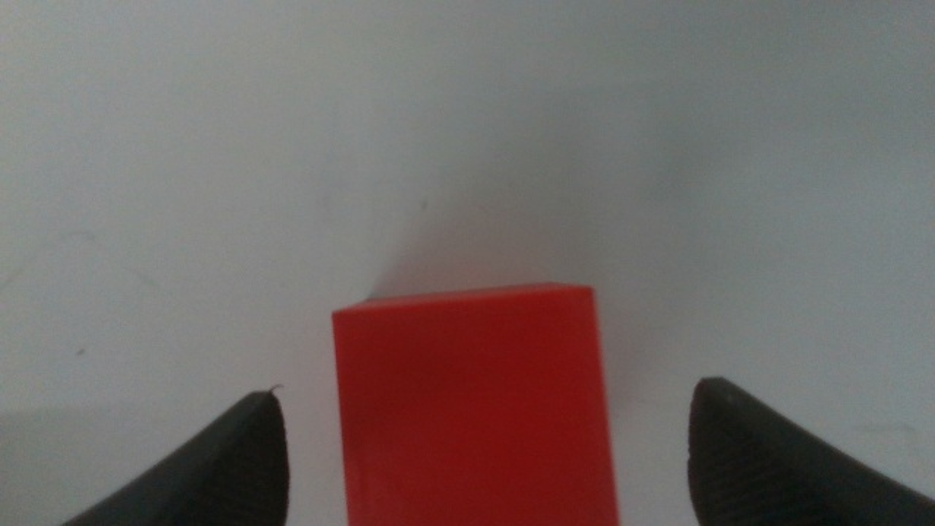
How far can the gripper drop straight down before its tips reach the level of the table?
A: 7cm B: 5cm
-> B: 5cm
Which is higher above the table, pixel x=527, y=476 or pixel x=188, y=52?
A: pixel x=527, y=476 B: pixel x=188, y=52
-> A: pixel x=527, y=476
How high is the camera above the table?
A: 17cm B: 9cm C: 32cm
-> A: 17cm
